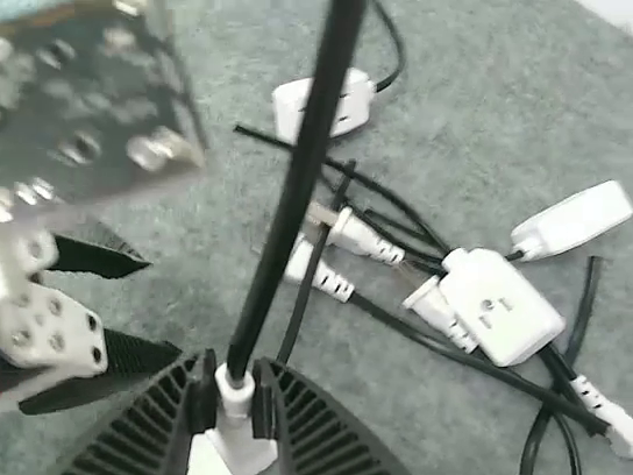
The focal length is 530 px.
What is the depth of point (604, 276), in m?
0.271
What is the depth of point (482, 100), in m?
0.301
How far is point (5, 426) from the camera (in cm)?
21.6
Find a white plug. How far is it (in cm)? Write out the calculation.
Position in the image: (588, 214)
Opposite edges: (560, 201), (582, 244)
Size in pixels = sqrt((582 - 560)^2 + (244 - 201)^2) = 48 px
Real size: about 2.3 cm
Distance = focal length * real size / size in pixels = 530 * 2.3 / 48 = 25.4 cm
